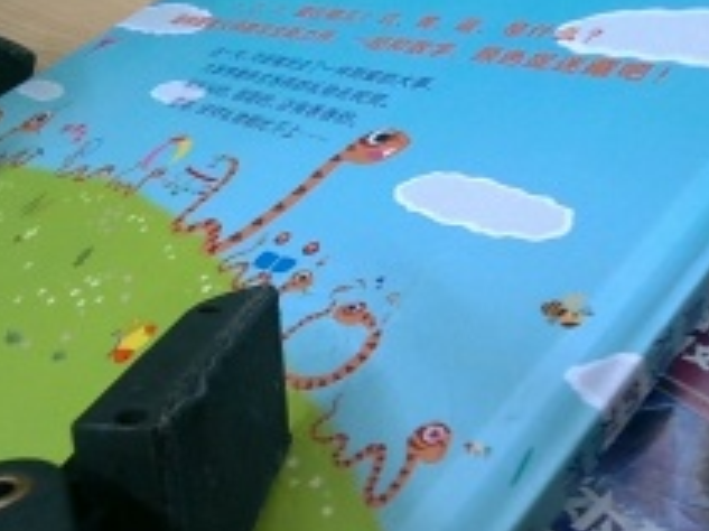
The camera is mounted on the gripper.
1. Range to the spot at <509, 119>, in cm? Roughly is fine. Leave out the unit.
15
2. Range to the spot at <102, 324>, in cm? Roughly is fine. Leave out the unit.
14
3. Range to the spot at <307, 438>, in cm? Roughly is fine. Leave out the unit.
9
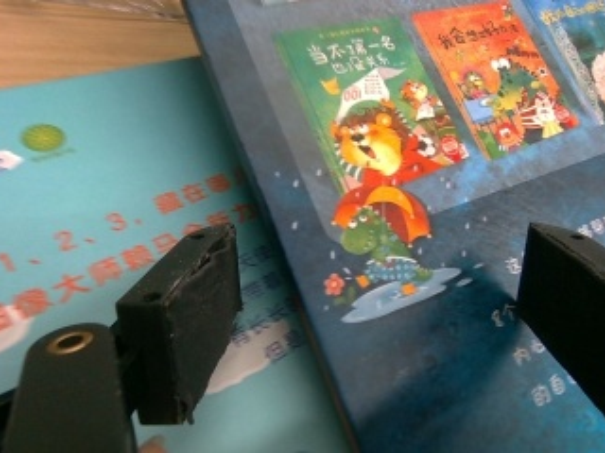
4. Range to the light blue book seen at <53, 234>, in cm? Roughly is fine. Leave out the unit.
11
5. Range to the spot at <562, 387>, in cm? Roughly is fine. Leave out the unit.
9
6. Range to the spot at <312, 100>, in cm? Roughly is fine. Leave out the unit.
10
